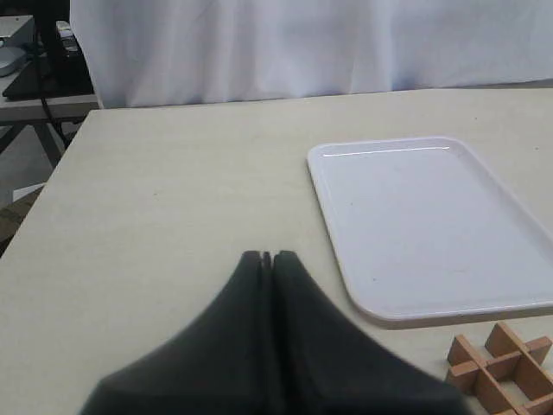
Out of the surface at (397, 352) and the surface at (56, 255), the one further from the camera is the surface at (56, 255).
The straight-line distance between the surface at (254, 197) and the surface at (99, 233) is 15.7 cm.
For the surface at (254, 197) versus the surface at (72, 14), the deeper object is the surface at (72, 14).
Of the surface at (532, 71) and the surface at (99, 233), the shallower in depth is the surface at (99, 233).
Measured point to point, the surface at (72, 14) and the surface at (532, 71) are 67.6 cm apart.
Along the camera's viewing axis, the surface at (55, 248) is 40.1 cm out.
